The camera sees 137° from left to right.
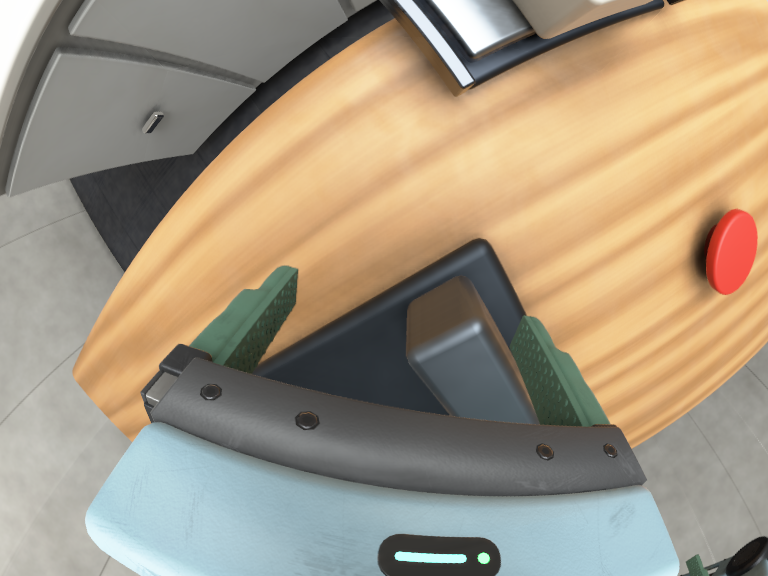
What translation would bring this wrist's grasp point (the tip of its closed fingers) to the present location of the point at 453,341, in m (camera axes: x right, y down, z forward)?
(0.023, 0.017, 0.011)

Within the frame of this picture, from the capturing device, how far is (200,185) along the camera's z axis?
0.227 m

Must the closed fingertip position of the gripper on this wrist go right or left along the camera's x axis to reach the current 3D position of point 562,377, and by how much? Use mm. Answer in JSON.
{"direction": "right", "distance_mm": 55}

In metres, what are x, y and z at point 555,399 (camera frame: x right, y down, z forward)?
(0.064, 0.041, 0.103)

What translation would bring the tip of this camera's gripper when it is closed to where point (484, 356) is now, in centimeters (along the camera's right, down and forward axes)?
(4.1, 2.6, 1.3)

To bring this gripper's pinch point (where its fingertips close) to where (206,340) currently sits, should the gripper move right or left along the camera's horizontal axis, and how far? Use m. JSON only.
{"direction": "left", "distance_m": 0.067}

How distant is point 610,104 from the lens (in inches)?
6.77

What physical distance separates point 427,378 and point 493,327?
0.165 ft

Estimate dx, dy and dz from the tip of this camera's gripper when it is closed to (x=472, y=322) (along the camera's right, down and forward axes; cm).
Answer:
(3.3, 0.7, 0.8)

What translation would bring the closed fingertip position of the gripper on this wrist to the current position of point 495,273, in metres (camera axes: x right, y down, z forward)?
(0.066, -0.021, 0.064)

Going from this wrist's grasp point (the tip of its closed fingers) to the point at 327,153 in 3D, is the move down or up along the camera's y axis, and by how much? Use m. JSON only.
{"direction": "up", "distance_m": 0.105}

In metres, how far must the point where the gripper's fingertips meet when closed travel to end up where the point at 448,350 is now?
0.033

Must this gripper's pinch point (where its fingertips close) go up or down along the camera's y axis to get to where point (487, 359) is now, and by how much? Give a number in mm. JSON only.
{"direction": "down", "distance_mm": 28}

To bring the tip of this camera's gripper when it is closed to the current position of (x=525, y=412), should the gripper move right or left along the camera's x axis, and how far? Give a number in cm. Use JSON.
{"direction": "right", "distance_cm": 7.9}

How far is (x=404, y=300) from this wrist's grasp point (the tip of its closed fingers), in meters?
0.078

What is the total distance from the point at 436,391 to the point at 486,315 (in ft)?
0.173

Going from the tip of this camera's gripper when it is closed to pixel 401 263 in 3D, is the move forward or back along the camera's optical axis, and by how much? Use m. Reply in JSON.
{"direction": "forward", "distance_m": 0.090}

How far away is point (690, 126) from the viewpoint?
16.2 cm

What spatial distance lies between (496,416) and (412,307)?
91 mm

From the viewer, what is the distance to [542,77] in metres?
0.173
